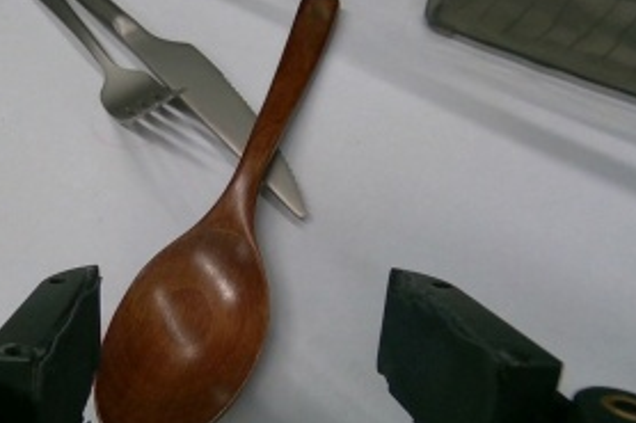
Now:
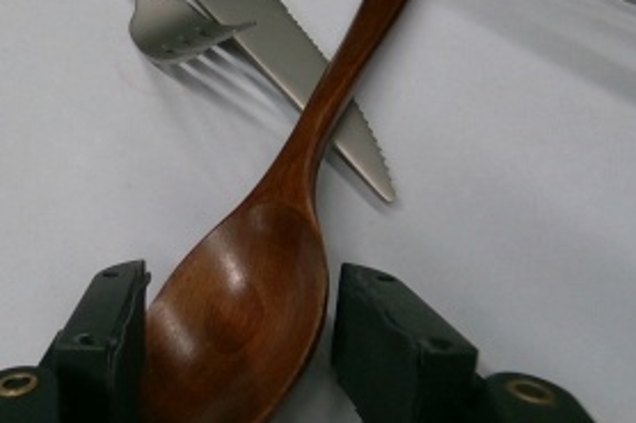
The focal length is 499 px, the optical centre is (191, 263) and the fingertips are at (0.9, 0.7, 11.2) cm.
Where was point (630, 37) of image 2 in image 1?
[492, 81]
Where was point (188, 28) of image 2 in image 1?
[146, 94]
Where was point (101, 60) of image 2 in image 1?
[78, 123]
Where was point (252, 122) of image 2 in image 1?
[196, 163]
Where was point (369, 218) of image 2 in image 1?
[289, 231]
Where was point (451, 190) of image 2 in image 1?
[352, 205]
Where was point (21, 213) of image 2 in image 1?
[15, 247]
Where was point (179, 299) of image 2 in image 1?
[137, 301]
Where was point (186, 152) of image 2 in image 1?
[145, 190]
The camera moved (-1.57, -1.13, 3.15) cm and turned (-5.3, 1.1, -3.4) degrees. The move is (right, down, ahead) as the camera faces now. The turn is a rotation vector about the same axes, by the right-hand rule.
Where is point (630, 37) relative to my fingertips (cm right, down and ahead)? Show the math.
Match in image 1: (492, 81)
Lens distortion: small
Corrected for the turn = (492, 81) rotated by (5.3, -1.1, 3.4) degrees = (502, 48)
Disparity in x = 502 - 630 = -128 px
Pixels from centre = 502 - 191 = 311 px
Depth = (focal length · move right - pixels from centre · move ahead) / disparity = (499 · (-1.57) - 311 · 3.15) / (-128) = (-783.43 - 979.65) / (-128) = -1763.08 / (-128) = 13.8 cm
Right of the camera = (x - centre x) · depth / focal length = (630 - 191) · 13.8 / 499 = 12.1 cm
Down from the camera = (y - centre y) · depth / focal length = (37 - 263) · 13.8 / 499 = -6.3 cm
From the fingertips = (right, down, depth) - fingertips = (12.1, -6.3, 13.8) - (0.9, 0.7, 11.2) = (11.2, -7.0, 2.6) cm
Between the fingers? no
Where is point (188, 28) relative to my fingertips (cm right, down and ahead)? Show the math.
Match in image 1: (146, 94)
Lens distortion: small
Corrected for the turn = (146, 94) rotated by (5.3, -1.1, 3.4) degrees = (146, 38)
Disparity in x = 146 - 188 = -42 px
Pixels from centre = 146 - 191 = -45 px
Depth = (focal length · move right - pixels from centre · move ahead) / disparity = (499 · (-1.57) - (-45) · 3.15) / (-42) = (-783.43 - (-141.75)) / (-42) = -641.68 / (-42) = 15.3 cm
Right of the camera = (x - centre x) · depth / focal length = (188 - 191) · 15.3 / 499 = -0.1 cm
Down from the camera = (y - centre y) · depth / focal length = (28 - 263) · 15.3 / 499 = -7.2 cm
From the fingertips = (right, down, depth) - fingertips = (-0.1, -7.2, 15.3) - (0.9, 0.7, 11.2) = (-1.0, -7.9, 4.1) cm
Between the fingers? no
